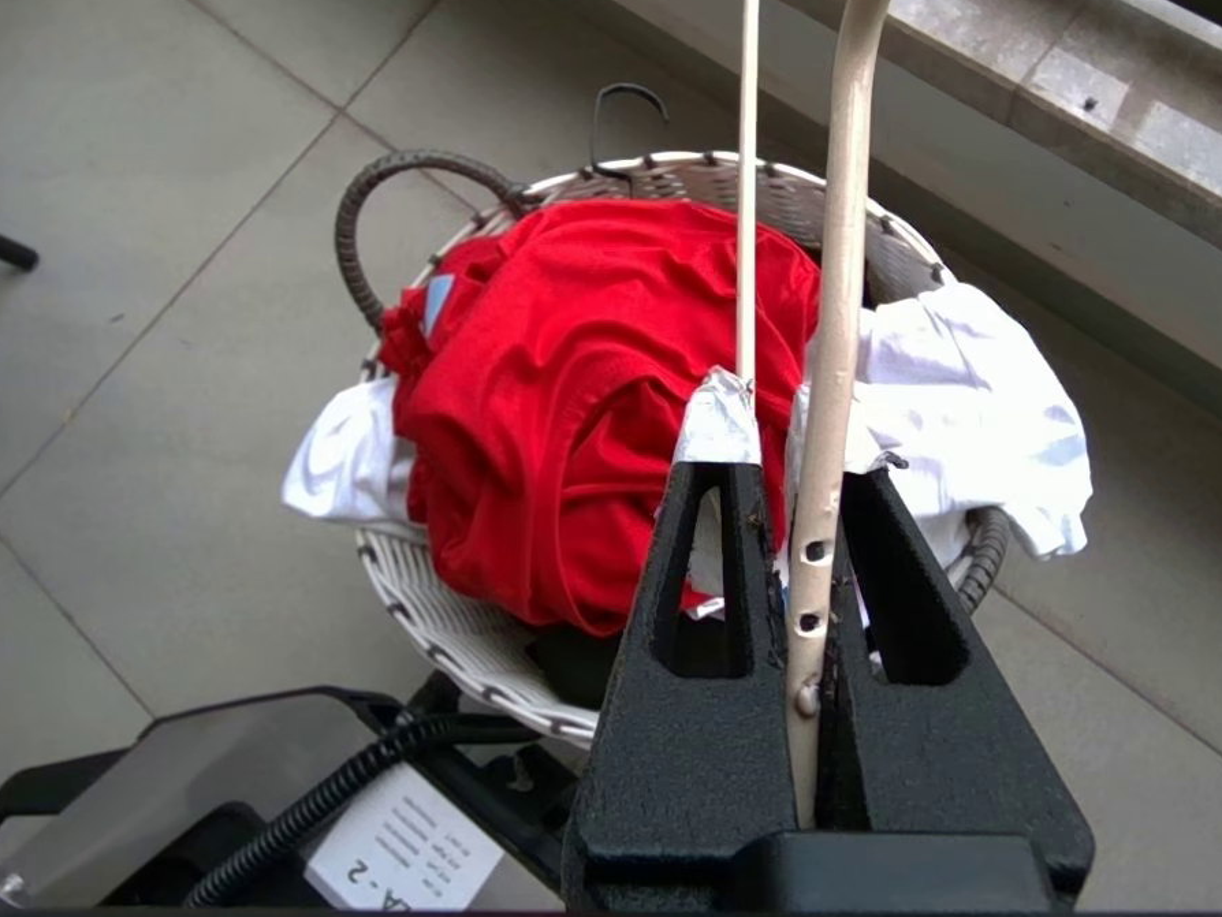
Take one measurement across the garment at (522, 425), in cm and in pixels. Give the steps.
Physical size ≈ 21.6 cm
Opposite edges: (456, 588), (615, 199)
Size in the image = sqrt((615 - 456)^2 + (588 - 199)^2) = 420 px
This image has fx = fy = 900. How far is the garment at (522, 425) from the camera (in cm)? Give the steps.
Distance from the camera = focal length * physical size / size in the image = 900 * 21.6 / 420 = 46.3 cm
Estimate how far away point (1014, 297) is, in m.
0.82
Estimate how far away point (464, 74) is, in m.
0.98
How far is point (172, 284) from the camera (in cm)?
98.7
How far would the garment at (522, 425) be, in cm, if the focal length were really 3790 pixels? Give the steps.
Distance from the camera = focal length * physical size / size in the image = 3790 * 21.6 / 420 = 194.9 cm
